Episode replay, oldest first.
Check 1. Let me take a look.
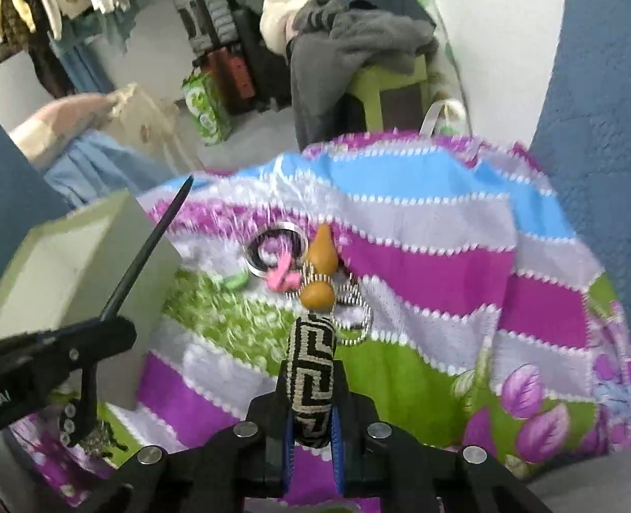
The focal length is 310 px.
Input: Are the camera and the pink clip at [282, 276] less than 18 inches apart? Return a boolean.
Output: True
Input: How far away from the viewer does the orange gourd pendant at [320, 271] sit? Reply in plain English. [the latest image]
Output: It's 10.1 inches away.
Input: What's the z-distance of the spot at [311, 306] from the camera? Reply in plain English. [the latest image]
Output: About 9.8 inches.
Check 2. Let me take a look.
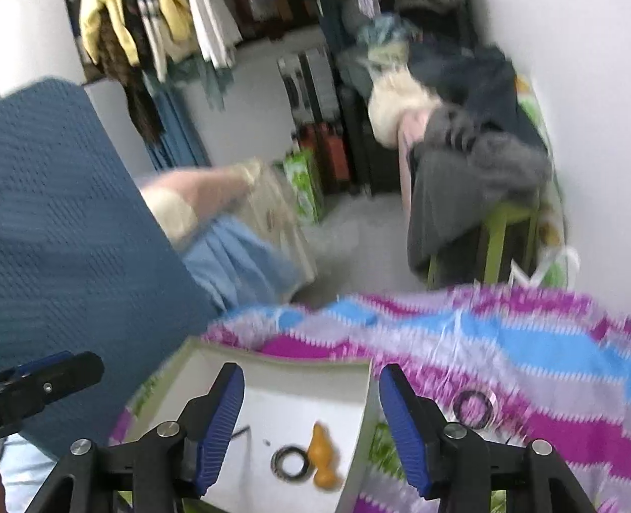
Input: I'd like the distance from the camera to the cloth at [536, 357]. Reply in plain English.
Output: I'd say 12.9 inches.
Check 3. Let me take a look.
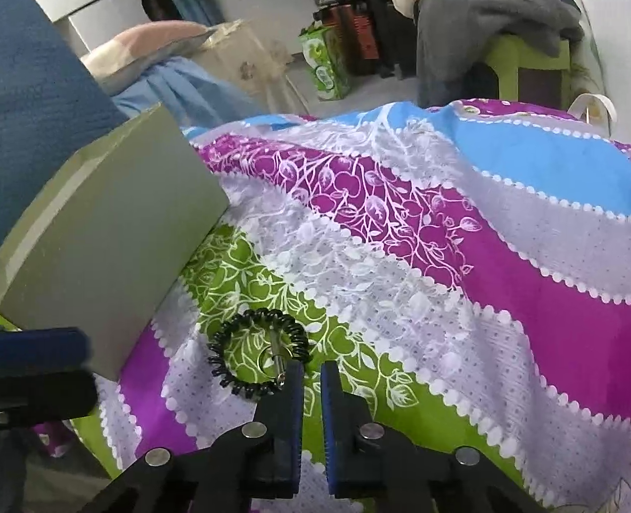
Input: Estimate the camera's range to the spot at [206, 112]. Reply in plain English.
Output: Its depth is about 21.1 inches.
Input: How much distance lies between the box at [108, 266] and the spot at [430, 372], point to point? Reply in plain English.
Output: Estimated: 7.9 inches.
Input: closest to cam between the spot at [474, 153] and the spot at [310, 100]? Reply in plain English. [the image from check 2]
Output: The spot at [474, 153], by the look of it.
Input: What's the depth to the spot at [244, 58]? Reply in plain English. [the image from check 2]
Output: I'd estimate 70.5 inches.
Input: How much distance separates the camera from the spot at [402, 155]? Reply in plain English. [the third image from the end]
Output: Somewhere near 13.1 inches.
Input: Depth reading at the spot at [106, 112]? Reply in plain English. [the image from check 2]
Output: About 68.3 inches from the camera.
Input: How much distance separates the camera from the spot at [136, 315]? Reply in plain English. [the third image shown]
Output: Close to 7.6 inches.
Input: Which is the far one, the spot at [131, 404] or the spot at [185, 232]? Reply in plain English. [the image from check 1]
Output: The spot at [185, 232] is the more distant one.
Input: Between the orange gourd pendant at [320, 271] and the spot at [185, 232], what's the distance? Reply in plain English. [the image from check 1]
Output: It comes to 6.9 inches.
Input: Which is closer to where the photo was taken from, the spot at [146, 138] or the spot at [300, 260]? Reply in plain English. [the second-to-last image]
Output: The nearer one is the spot at [300, 260].
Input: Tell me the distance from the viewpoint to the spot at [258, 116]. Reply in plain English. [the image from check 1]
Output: It's about 60.7 inches away.
